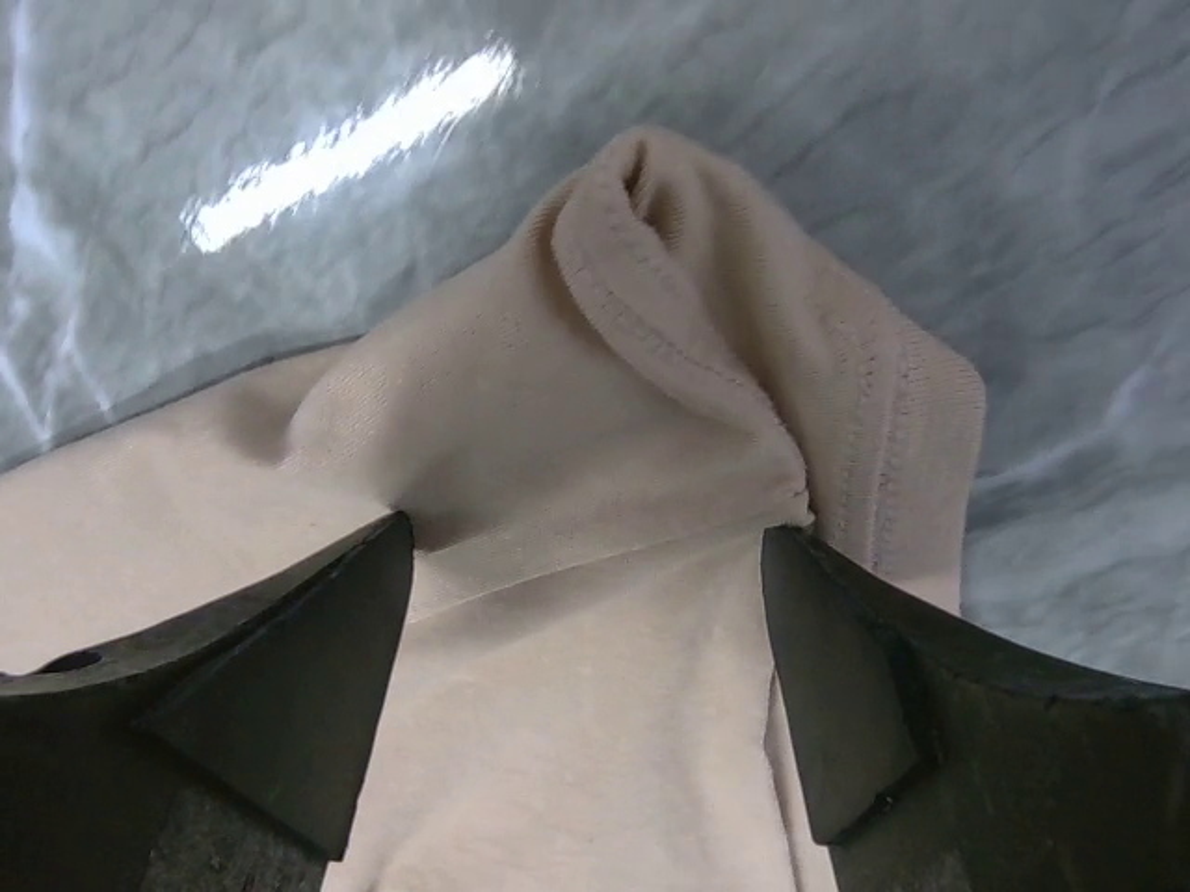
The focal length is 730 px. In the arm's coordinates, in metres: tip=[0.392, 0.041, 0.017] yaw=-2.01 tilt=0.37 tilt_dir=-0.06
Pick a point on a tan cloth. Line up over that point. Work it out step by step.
Tan cloth: pixel (659, 380)
Going straight down, the gripper lands at: (583, 533)
Offset right in the image: about 0.014 m
Offset up in the image: about 0.038 m
Image right, in the arm's axes = (cos(yaw), sin(yaw)) = (cos(-2.01), sin(-2.01)) = (-0.425, -0.905)
Image up, in the arm's axes = (-sin(yaw), cos(yaw)) = (0.905, -0.425)
Move = offset right * image right + offset up * image up = 0.014 * (-0.425, -0.905) + 0.038 * (0.905, -0.425) = (0.028, -0.029) m
Goal = tip + move = (0.392, 0.041) + (0.028, -0.029) = (0.420, 0.012) m
Distance to move = sqrt(0.028^2 + (-0.029)^2) = 0.040 m
Lined up to begin with (within 0.02 m)? 0.040 >= 0.02, so no
